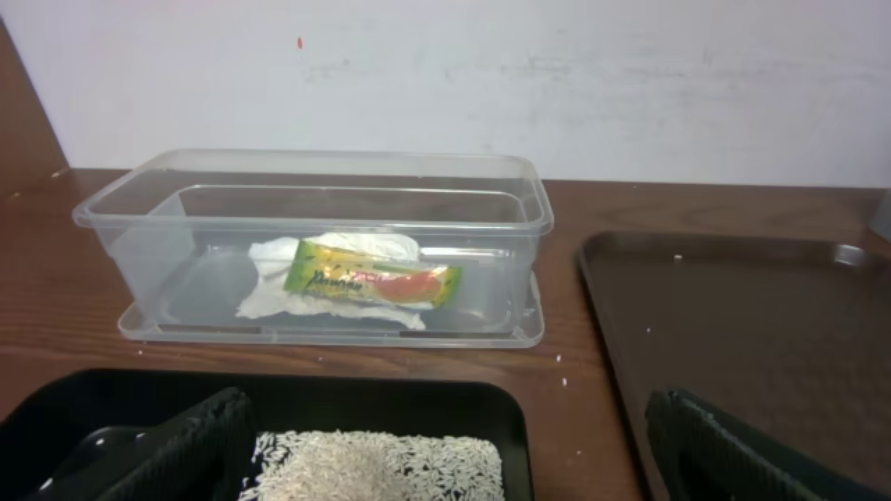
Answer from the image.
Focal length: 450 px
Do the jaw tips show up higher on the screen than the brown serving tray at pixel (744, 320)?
No
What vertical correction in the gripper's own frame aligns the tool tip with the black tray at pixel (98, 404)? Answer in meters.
Down 0.127 m
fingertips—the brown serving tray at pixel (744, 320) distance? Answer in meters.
Around 0.364 m
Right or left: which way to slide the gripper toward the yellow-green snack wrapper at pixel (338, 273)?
Left
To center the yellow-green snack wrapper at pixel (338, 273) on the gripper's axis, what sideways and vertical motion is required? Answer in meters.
Left 0.076 m / down 0.080 m
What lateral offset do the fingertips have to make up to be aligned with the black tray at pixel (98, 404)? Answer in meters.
Left 0.208 m
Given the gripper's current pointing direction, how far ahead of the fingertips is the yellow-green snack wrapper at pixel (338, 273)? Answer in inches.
Around 8.1 in
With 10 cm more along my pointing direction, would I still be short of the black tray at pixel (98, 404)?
Yes
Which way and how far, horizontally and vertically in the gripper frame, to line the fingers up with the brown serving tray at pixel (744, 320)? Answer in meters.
Right 0.242 m / down 0.139 m
